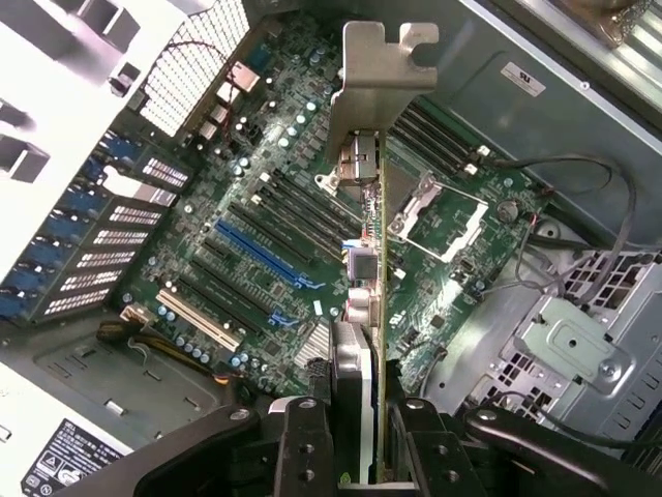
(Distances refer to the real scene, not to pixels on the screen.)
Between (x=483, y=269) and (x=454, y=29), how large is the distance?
212 mm

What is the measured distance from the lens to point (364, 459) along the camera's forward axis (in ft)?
0.396

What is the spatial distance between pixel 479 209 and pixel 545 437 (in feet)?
0.877

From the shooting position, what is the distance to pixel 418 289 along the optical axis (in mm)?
386

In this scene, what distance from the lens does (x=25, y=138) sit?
1.262 ft

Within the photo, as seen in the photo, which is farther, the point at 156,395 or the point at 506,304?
the point at 506,304

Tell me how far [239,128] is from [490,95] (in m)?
0.213

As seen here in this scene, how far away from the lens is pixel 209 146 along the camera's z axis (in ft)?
1.230

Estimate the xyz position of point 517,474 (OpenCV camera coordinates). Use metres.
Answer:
(0.044, 0.052, 0.094)

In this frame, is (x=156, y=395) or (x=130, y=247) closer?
(x=156, y=395)

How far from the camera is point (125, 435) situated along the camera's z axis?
0.244m

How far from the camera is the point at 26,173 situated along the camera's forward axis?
0.360m

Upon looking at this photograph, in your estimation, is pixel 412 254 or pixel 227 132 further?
pixel 412 254

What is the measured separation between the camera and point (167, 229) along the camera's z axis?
37.7 cm

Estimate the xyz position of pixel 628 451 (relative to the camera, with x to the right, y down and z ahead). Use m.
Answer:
(0.238, 0.158, 0.321)

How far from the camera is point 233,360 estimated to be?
374 millimetres

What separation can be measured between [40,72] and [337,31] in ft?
0.933

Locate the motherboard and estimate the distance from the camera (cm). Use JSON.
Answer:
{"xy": [260, 207], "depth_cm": 37.7}
